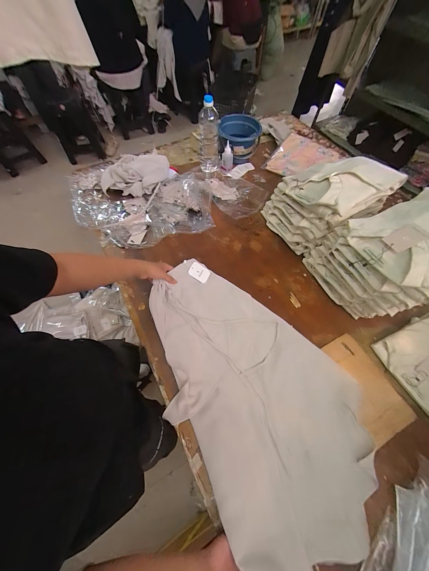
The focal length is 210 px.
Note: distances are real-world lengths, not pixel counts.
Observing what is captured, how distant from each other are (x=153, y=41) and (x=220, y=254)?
2263mm

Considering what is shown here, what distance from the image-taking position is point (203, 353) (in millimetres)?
597

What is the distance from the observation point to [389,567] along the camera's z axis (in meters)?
0.42

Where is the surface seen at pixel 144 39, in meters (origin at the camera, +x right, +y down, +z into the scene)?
(-0.597, -2.098, 1.783)

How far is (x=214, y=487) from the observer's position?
45.1 centimetres

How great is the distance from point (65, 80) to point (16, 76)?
1.170ft

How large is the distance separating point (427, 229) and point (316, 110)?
2.21 m

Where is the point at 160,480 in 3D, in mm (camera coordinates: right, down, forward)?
(-256, 925, 996)

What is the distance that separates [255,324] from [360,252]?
1.088 ft

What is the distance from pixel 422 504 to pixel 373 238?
59.3cm

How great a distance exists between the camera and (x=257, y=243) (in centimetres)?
80.5

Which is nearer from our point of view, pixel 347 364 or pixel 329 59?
pixel 347 364

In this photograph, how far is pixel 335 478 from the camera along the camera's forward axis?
1.571 feet

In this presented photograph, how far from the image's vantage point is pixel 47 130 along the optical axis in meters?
2.03

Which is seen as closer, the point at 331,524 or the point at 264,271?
the point at 331,524

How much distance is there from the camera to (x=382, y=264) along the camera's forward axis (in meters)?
0.48

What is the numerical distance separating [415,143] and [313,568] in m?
2.34

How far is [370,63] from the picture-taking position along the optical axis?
1.50 m

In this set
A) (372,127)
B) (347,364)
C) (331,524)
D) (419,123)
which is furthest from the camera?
(372,127)

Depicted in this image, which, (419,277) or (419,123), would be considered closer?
(419,277)

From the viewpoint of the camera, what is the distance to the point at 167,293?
26.50 inches

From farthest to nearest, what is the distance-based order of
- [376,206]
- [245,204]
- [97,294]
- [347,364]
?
[97,294] > [245,204] > [376,206] > [347,364]

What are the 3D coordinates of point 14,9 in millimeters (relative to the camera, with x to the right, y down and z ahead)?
(-449, -621, 471)
